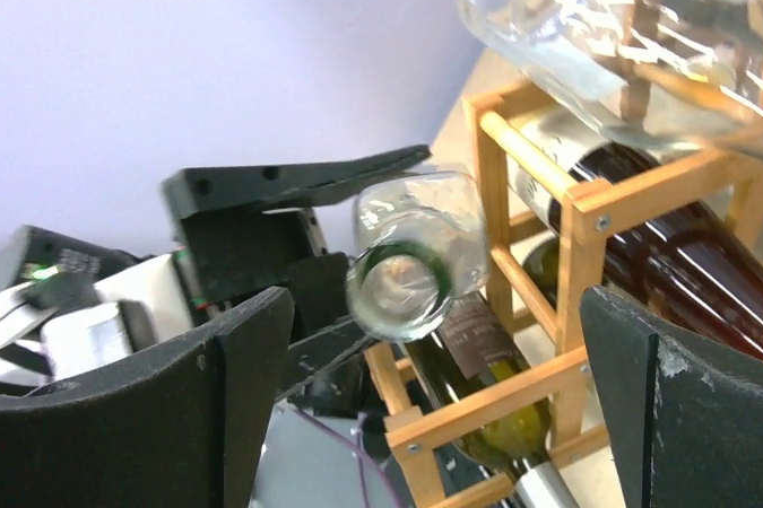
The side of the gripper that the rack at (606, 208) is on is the right.
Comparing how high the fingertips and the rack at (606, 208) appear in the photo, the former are lower.
